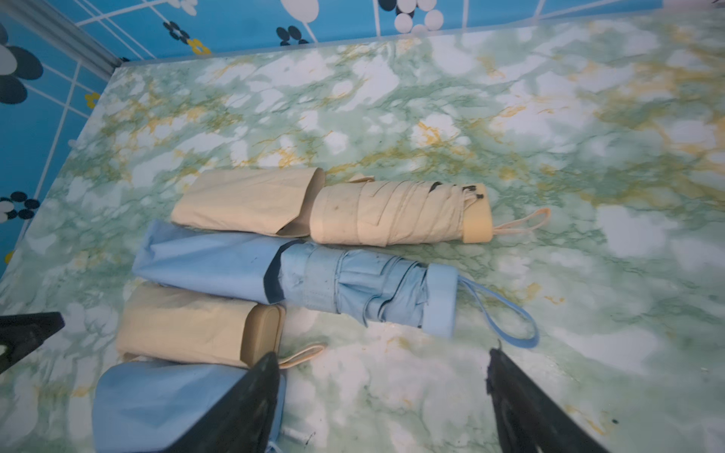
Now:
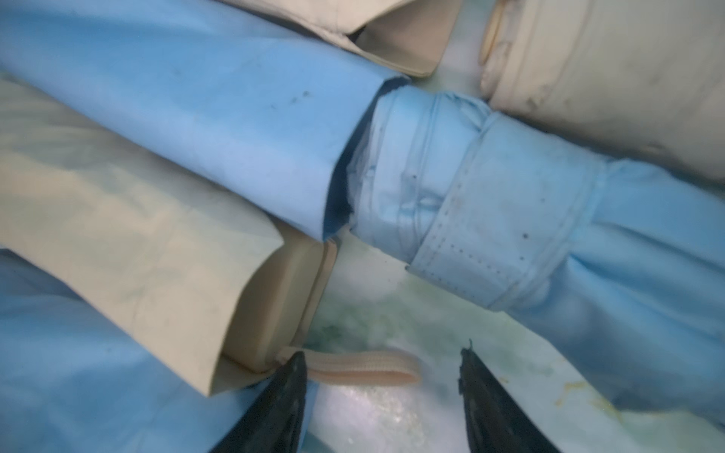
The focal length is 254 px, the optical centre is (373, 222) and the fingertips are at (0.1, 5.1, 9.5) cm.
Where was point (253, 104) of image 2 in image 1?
[239, 266]
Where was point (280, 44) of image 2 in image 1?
[249, 243]
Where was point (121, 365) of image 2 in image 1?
[200, 378]
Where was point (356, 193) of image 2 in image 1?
[282, 285]
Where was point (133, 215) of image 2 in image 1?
[205, 313]
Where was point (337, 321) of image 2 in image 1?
[291, 346]
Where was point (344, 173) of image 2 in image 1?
[276, 279]
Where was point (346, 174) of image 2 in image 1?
[277, 279]
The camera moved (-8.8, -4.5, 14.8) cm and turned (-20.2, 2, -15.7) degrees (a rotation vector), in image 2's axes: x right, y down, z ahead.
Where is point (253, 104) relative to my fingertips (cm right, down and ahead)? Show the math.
Match in image 1: (239, 266)
Lens distortion: small, but non-square pixels can throw off triangulation
Estimated depth ≈ 7.6 cm
Right of the camera ≈ -3.6 cm
Down from the camera ≈ -3.3 cm
From the fingertips = (right, down, depth) - fingertips = (-3.6, -3.3, 7.6) - (0.1, 5.1, 9.5) = (-3.7, -8.4, -1.9) cm
Would closing now pinch that exact spot? no
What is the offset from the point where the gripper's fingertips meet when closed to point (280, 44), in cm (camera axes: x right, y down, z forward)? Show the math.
Match in image 1: (249, 243)
Lens distortion: small, but non-square pixels can throw off triangulation
Estimated depth ≈ 8.0 cm
Right of the camera ≈ -3.0 cm
Down from the camera ≈ -5.3 cm
From the fingertips = (right, down, depth) - fingertips = (-3.0, -5.3, 8.0) - (0.1, 5.1, 9.5) = (-3.1, -10.4, -1.5) cm
Would closing now pinch that exact spot? no
